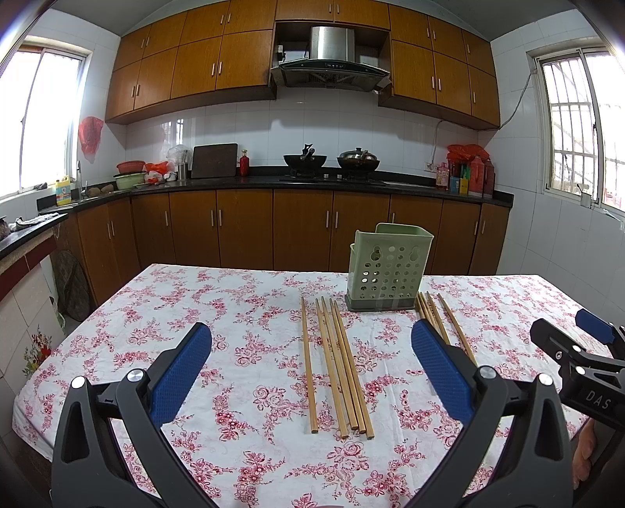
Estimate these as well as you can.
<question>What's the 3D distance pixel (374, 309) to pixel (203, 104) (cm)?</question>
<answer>About 219.6 cm, straight-line.</answer>
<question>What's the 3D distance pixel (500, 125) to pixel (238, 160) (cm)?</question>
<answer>About 243.6 cm, straight-line.</answer>
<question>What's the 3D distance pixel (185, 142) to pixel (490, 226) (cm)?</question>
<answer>About 276.3 cm, straight-line.</answer>
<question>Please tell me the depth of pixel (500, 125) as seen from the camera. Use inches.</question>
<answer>I'd say 57.5 in.</answer>
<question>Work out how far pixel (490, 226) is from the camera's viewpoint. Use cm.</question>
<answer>Looks like 157.1 cm.</answer>
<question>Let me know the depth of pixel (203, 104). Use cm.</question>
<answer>169.0 cm, roughly.</answer>
